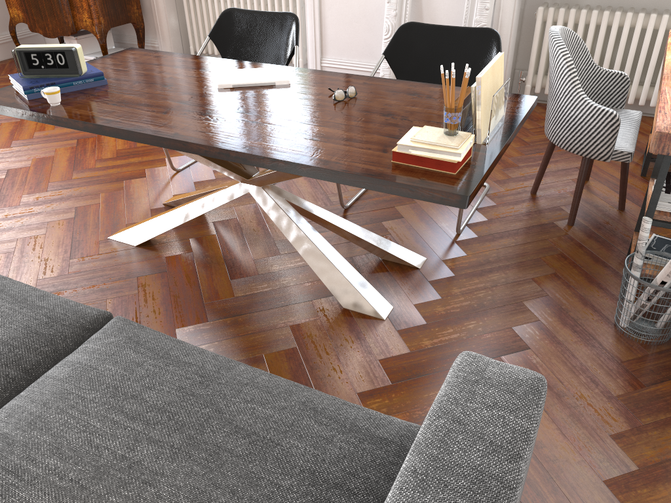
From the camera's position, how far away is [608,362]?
215cm

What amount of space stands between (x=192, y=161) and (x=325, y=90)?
4.97 feet

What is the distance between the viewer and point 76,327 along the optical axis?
1.81 metres

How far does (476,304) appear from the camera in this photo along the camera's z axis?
2460 millimetres

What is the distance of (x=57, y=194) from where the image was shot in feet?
11.2

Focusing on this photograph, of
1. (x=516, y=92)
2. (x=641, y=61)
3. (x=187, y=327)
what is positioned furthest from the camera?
(x=516, y=92)

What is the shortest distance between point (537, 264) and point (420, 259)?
0.54m

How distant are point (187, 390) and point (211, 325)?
848 millimetres

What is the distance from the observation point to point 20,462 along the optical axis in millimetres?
1367

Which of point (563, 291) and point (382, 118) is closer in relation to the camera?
point (382, 118)

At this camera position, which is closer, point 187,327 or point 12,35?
point 187,327

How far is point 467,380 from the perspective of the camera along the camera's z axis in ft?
3.92

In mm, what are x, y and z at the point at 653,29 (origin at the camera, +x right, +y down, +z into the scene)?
(2274, -1676, 4153)

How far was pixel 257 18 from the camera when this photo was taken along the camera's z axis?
3507mm

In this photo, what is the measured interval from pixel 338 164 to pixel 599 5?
11.0 ft

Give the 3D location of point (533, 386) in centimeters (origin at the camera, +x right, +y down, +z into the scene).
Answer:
(40, 25, 118)

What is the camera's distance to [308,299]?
8.25 ft

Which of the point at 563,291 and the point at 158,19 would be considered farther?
the point at 158,19

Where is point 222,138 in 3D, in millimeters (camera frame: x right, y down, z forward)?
(-403, -448, 2072)

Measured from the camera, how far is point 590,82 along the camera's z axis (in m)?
3.12

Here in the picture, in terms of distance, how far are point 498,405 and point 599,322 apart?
1426 mm

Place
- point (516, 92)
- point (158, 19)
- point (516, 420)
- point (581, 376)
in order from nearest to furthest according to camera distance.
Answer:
point (516, 420)
point (581, 376)
point (516, 92)
point (158, 19)

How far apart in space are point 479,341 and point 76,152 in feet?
10.0
